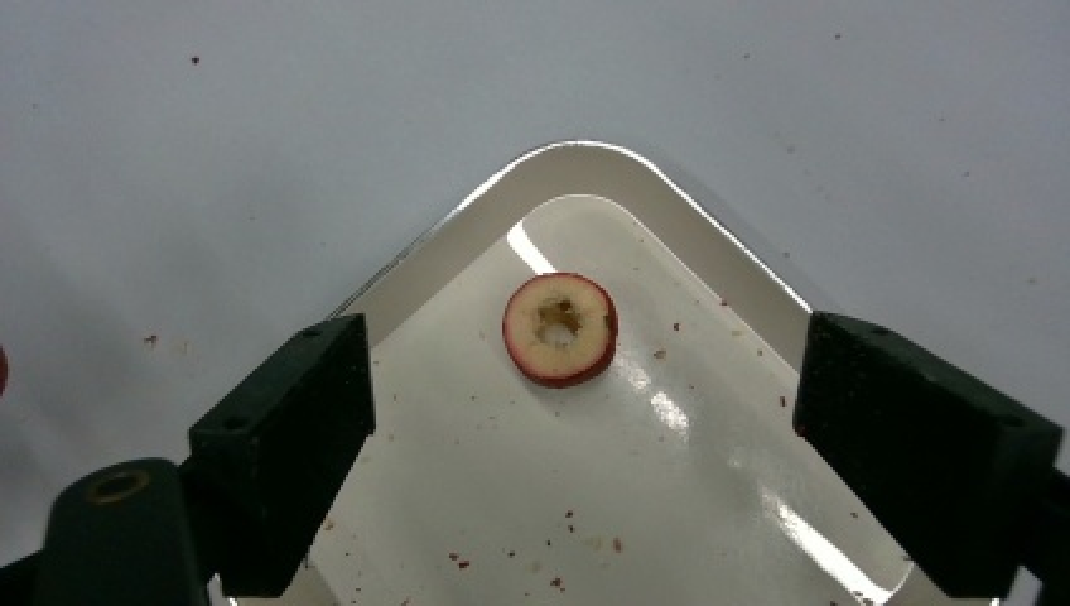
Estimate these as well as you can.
width of the apple slice near (558, 321)?
A) 3 cm
B) 1 cm
A)
Tell me the distance from the viewpoint to the apple slice near (558, 321).
A) 2 cm
B) 3 cm
C) 14 cm
D) 7 cm
C)
Distance of the tray from the lens?
A) 26 cm
B) 14 cm
B)
